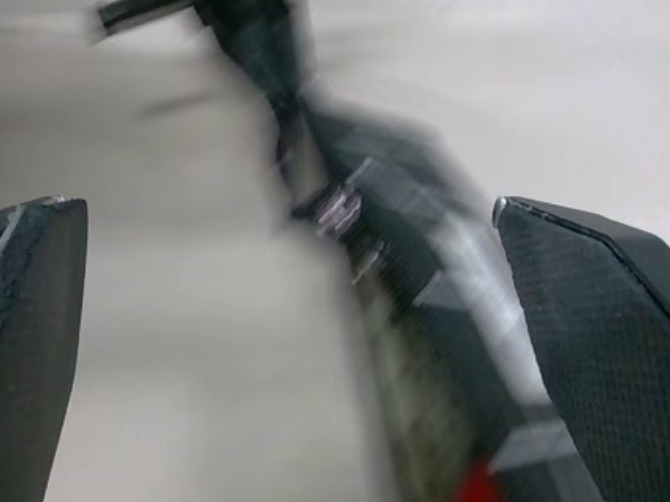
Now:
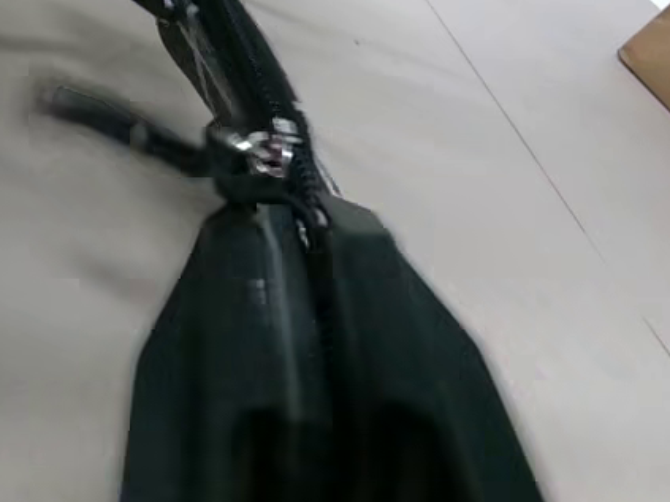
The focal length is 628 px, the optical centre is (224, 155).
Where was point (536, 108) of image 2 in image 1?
[649, 7]
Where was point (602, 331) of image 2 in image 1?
out of view
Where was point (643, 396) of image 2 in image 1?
out of view
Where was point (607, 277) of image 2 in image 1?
out of view
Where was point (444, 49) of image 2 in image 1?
out of view
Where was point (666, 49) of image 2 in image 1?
out of view
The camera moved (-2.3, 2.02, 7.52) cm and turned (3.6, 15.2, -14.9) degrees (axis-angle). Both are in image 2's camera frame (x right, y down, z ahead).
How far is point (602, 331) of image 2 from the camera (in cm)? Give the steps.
Match in image 1: out of view, so can't triangulate
Depth by eye ≈ 28.1 cm
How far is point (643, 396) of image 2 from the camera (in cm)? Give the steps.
Match in image 1: out of view, so can't triangulate
Depth by eye ≈ 26.3 cm
